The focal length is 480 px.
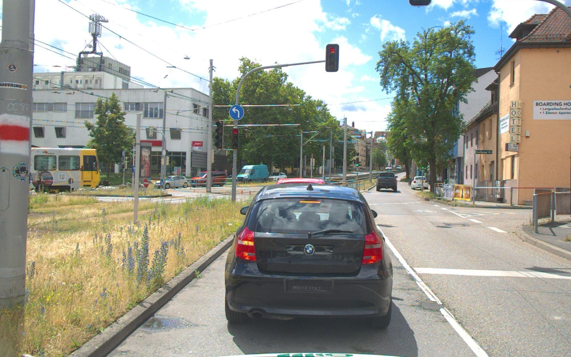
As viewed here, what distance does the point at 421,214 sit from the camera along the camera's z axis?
20.3m

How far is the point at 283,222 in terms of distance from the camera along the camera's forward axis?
5.05 meters

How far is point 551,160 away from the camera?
26330mm

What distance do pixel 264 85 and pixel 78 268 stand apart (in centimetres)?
6913

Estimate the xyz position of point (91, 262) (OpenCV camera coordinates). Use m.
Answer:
(-3.03, 1.27, 7.32)

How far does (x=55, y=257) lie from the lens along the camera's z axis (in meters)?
7.84

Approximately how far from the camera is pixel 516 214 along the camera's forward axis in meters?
20.2

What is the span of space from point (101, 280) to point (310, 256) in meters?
3.02

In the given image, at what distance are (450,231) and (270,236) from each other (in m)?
10.9

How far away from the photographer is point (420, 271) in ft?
26.1

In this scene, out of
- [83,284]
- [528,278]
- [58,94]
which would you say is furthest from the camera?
[58,94]

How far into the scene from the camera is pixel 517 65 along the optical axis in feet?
90.2

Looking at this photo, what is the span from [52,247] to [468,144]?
41.4 meters

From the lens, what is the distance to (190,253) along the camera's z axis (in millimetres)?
8005

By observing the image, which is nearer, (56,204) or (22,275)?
(22,275)

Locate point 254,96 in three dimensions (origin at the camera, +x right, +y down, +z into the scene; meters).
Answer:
(-5.97, -12.39, 79.13)

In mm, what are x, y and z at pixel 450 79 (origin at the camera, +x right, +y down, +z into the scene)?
(12313, -7030, 36903)

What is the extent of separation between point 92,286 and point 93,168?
3801cm

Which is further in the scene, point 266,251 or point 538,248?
point 538,248

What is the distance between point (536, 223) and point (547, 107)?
46.7ft

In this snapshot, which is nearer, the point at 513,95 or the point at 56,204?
the point at 56,204

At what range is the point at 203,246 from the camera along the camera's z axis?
9.25 m

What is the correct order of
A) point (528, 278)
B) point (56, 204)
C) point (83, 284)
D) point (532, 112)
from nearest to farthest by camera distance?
point (83, 284) → point (528, 278) → point (56, 204) → point (532, 112)
